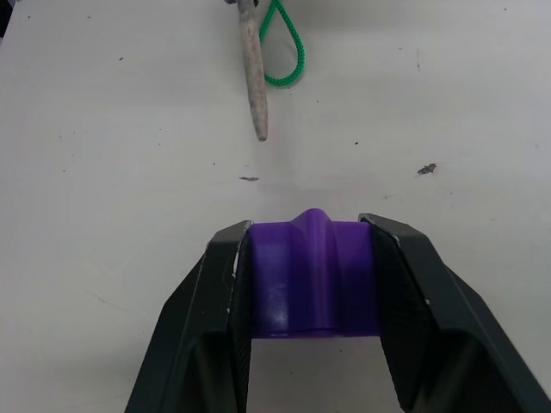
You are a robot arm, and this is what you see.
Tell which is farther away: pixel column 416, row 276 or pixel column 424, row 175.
pixel column 424, row 175
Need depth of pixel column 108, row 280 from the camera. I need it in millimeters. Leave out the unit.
100
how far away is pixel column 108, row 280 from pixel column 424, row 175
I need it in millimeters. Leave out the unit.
105
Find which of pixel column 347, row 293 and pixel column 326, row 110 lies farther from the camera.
pixel column 326, row 110
